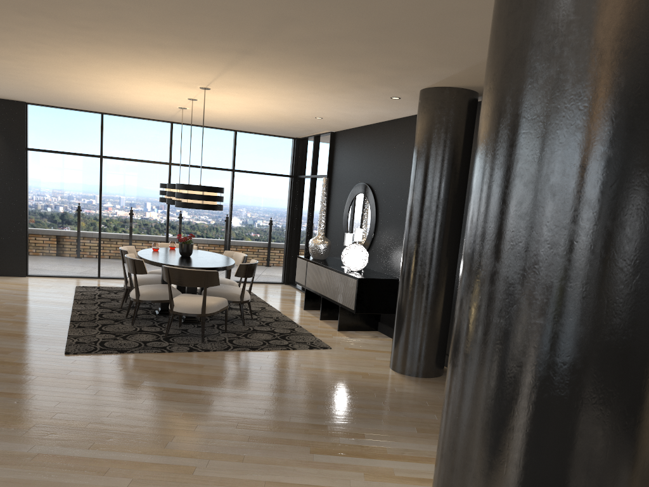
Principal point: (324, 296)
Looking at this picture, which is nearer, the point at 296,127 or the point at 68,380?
the point at 68,380

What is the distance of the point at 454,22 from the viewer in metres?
3.35

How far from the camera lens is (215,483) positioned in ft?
10.4

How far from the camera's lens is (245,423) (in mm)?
4019

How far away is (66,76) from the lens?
6203 mm

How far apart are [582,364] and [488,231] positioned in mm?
393

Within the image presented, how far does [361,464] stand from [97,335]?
363 cm

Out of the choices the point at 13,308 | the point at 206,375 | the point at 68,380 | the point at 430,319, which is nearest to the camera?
the point at 68,380

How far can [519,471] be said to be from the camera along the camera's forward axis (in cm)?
141

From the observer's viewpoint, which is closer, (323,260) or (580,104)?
(580,104)

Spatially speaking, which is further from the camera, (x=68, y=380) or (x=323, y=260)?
(x=323, y=260)

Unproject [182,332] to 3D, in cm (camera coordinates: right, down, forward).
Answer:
(-162, 40, 637)

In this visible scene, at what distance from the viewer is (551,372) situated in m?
1.36

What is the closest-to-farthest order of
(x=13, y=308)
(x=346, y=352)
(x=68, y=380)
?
(x=68, y=380)
(x=346, y=352)
(x=13, y=308)

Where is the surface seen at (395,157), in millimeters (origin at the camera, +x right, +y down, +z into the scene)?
(898, -1772, 7107)

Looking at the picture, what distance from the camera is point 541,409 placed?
137cm

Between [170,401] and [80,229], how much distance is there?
6.10 metres

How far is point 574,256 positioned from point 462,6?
2326 mm

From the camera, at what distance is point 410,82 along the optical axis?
5033mm

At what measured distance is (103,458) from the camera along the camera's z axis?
10.9 feet

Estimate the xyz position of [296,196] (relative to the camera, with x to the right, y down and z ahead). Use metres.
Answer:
(-0.51, -1.87, 10.43)

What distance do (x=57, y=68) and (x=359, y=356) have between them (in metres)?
4.38

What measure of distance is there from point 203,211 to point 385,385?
6.02 meters
